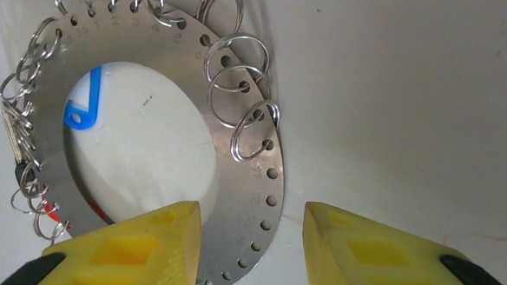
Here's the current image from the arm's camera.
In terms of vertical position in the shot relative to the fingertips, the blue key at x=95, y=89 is further up.
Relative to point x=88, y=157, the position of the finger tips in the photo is lower.
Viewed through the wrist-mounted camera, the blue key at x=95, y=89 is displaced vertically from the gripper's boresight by 0.3 cm up.
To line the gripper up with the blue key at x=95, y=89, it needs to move 7.3 cm to the left.
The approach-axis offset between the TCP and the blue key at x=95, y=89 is 7.4 cm.
